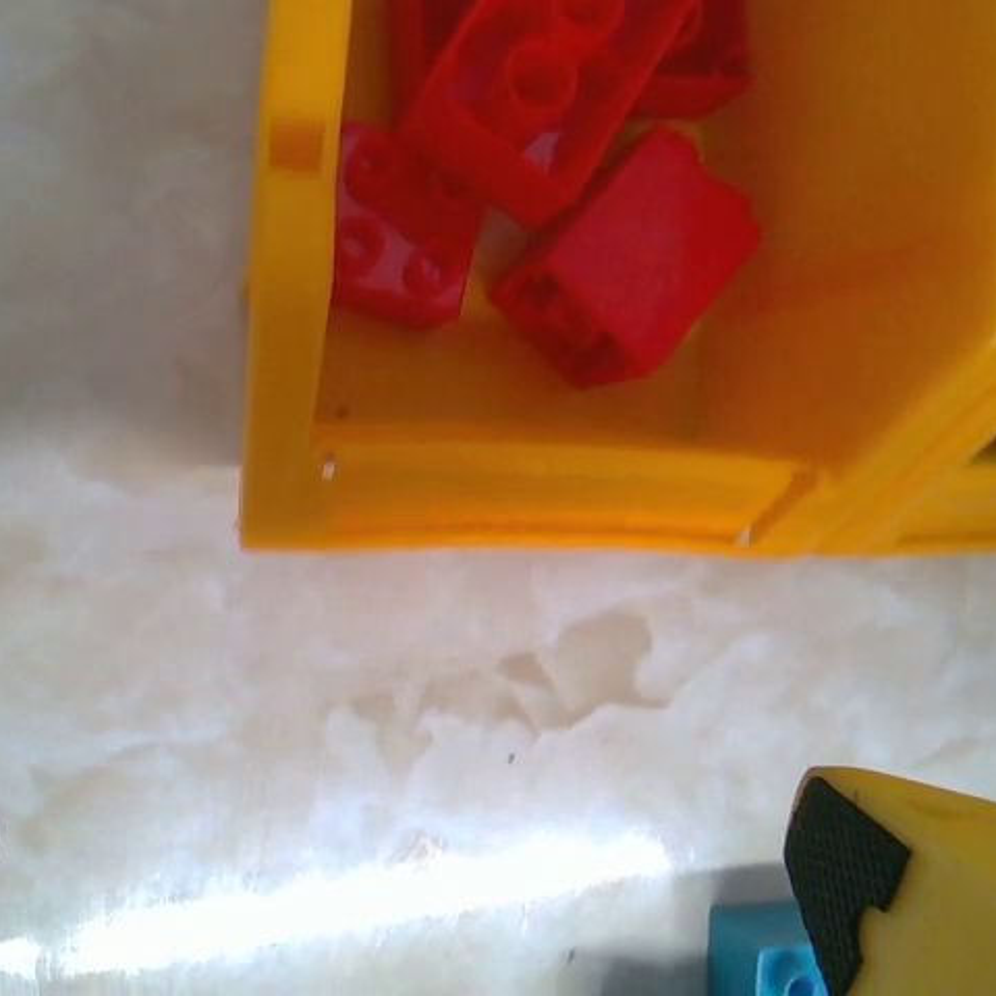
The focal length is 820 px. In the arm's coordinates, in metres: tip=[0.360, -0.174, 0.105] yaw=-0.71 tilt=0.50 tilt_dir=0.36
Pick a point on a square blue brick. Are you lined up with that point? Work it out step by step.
Square blue brick: pixel (758, 955)
Spot straight below the gripper: (278, 650)
Gap right in the image ≈ 0.116 m
Gap up in the image ≈ -0.077 m
Image right, in the arm's axes = (cos(yaw), sin(yaw)) = (cos(-0.71), sin(-0.71)) = (0.758, -0.652)
Image up, in the arm's axes = (-sin(yaw), cos(yaw)) = (0.652, 0.758)
Move = gap right * image right + gap up * image up = 0.116 * (0.758, -0.652) + (-0.077) * (0.652, 0.758) = (0.038, -0.134) m
Goal = tip + move = (0.360, -0.174) + (0.038, -0.134) = (0.398, -0.308) m
Length of the move = sqrt(0.038^2 + (-0.134)^2) = 0.139 m
Lined up (within 0.02 m)? 0.139 >= 0.02, so no
